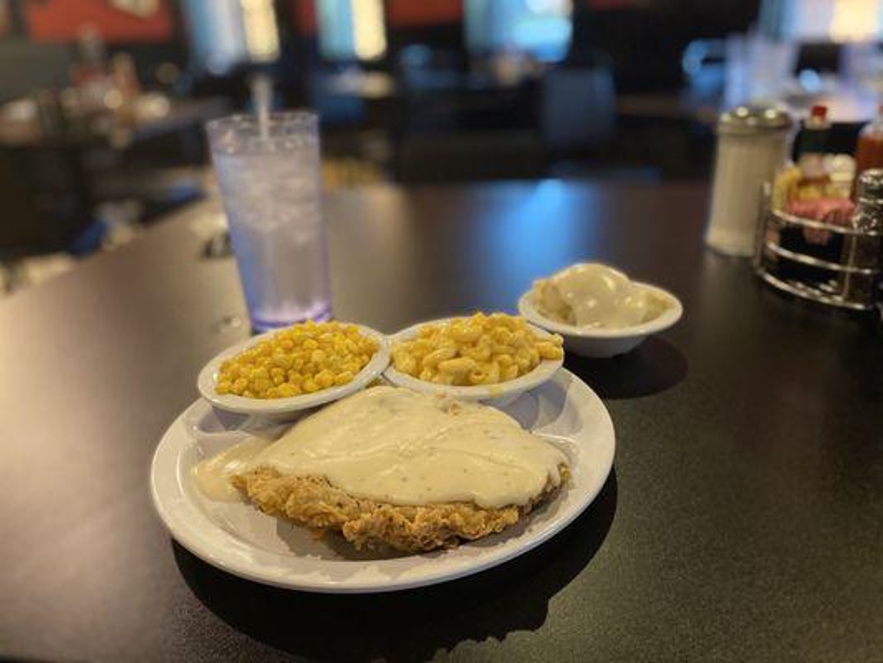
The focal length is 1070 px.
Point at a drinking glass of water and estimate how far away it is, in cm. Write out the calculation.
Location: (274, 214)
Opposite edges: (259, 115), (292, 324)
Size in pixels = sqrt((292 - 259)**2 + (324 - 115)**2) = 212 px
Actual size ~ 16.9 cm
Distance = focal length * actual size / size in pixels = 1070 * 16.9 / 212 = 85.3 cm
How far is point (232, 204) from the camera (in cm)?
85.3
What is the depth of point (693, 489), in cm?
63.4
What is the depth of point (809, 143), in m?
0.922
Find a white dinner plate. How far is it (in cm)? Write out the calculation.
Location: (333, 554)
Opposite edges: (174, 537), (608, 471)
Size in pixels = sqrt((608 - 174)**2 + (537 - 471)**2) = 439 px
Actual size ~ 23.9 cm
Distance = focal length * actual size / size in pixels = 1070 * 23.9 / 439 = 58.3 cm
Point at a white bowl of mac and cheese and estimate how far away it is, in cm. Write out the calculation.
Location: (474, 357)
Opposite edges: (391, 358), (562, 355)
Size in pixels = sqrt((562 - 391)**2 + (358 - 355)**2) = 171 px
Actual size ~ 10.8 cm
Distance = focal length * actual size / size in pixels = 1070 * 10.8 / 171 = 67.6 cm
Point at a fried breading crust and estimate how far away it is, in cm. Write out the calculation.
Location: (376, 516)
Opposite edges: (231, 479), (549, 496)
Size in pixels = sqrt((549 - 231)**2 + (496 - 479)**2) = 318 px
Actual size ~ 16.6 cm
Distance = focal length * actual size / size in pixels = 1070 * 16.6 / 318 = 55.9 cm
